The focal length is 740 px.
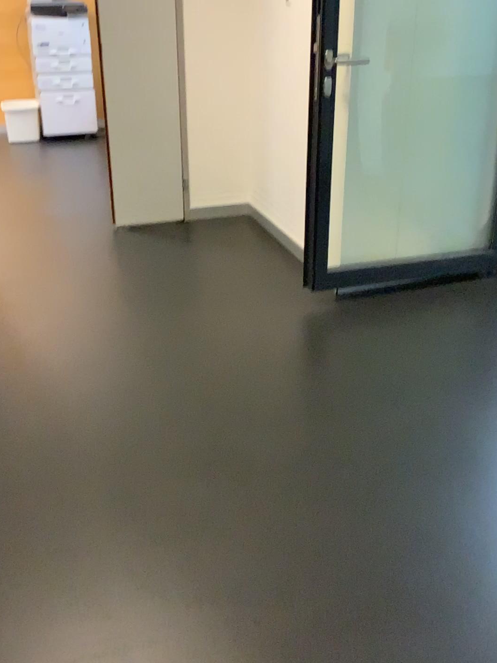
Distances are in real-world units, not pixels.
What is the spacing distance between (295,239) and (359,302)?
72 centimetres

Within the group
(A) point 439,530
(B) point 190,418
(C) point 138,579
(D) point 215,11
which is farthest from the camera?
(D) point 215,11

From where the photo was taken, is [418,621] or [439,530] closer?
[418,621]

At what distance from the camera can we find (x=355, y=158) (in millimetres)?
3209

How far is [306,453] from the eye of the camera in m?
2.38

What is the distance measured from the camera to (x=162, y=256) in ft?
13.3

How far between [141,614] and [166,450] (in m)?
0.67

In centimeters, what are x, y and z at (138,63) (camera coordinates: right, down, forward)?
(-62, -151, 409)

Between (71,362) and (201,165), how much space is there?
1.96 m

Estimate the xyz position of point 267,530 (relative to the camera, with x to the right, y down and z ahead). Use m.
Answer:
(0.05, 0.54, 2.07)

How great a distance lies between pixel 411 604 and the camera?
72.3 inches

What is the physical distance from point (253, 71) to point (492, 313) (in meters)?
2.05

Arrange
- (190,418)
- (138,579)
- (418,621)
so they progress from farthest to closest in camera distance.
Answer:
(190,418) → (138,579) → (418,621)

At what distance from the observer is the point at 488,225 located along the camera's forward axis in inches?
137

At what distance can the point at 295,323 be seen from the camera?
10.6 feet

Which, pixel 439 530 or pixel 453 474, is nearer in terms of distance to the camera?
pixel 439 530

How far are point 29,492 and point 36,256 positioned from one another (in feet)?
6.91

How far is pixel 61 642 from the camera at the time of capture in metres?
1.74

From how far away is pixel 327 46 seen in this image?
2.95 meters

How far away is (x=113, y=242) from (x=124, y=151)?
1.77 feet

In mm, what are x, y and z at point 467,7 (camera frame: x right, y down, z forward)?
(917, -1351, 3055)

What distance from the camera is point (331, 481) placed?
225 cm
